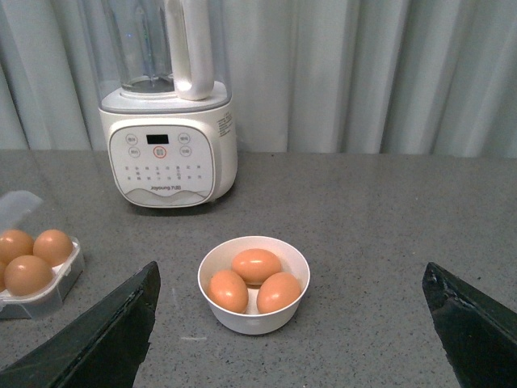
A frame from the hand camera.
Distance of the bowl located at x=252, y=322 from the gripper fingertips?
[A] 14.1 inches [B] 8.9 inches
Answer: B
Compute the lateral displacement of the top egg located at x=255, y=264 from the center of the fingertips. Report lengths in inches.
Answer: Left 0.5 inches.
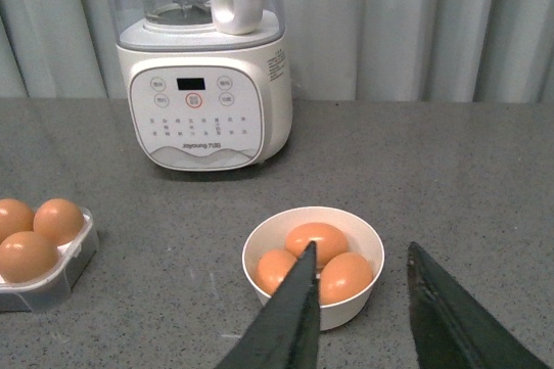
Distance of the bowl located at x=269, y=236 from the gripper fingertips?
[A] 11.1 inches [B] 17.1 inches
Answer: A
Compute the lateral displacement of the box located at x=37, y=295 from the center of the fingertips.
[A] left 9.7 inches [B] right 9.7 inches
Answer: A
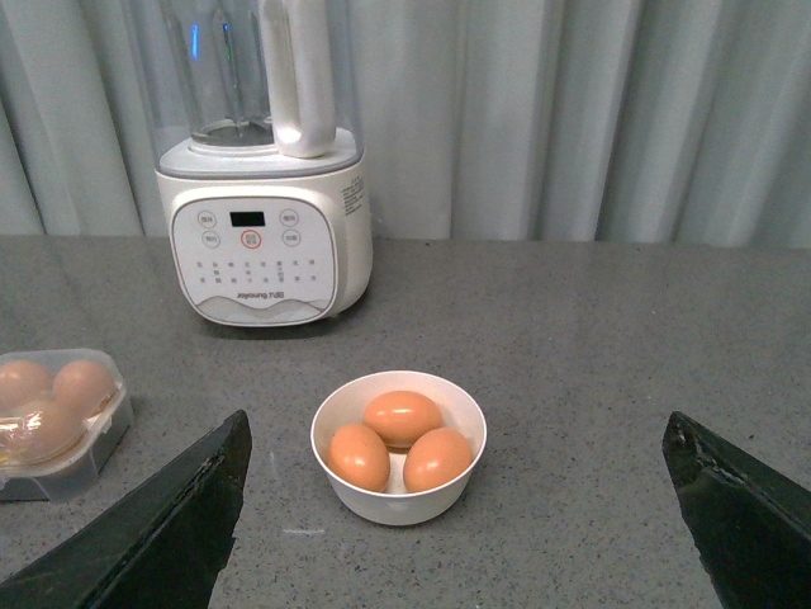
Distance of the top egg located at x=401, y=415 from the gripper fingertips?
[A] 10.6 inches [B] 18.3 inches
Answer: A
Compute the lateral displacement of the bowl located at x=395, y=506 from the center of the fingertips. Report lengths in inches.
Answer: Left 0.6 inches.
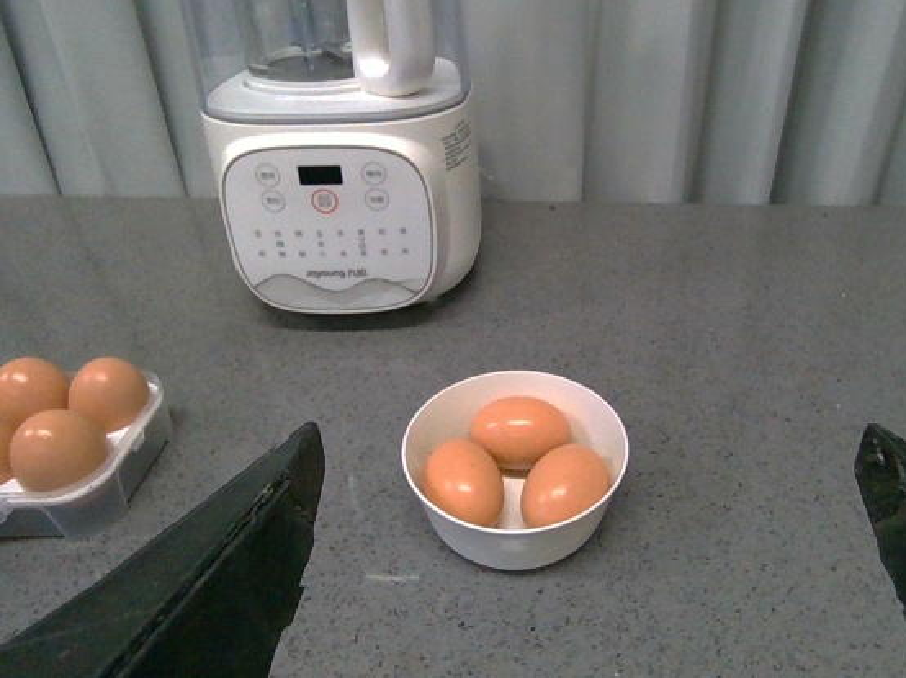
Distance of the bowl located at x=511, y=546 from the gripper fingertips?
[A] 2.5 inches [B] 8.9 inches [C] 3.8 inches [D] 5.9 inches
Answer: B
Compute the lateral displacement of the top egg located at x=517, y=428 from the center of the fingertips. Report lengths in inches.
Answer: Left 0.5 inches.
